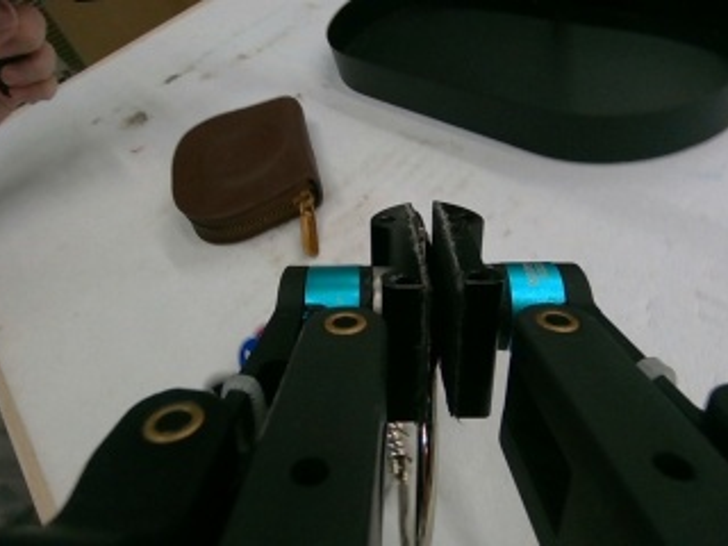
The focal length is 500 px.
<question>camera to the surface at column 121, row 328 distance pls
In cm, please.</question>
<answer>27.2 centimetres</answer>
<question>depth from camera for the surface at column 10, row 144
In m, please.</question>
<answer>0.478 metres</answer>
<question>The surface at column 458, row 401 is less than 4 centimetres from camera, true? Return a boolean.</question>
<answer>false</answer>
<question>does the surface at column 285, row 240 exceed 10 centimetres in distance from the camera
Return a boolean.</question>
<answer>true</answer>
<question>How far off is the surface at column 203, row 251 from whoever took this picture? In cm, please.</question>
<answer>29.5 centimetres</answer>
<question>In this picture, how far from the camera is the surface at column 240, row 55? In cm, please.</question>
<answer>46.8 centimetres</answer>
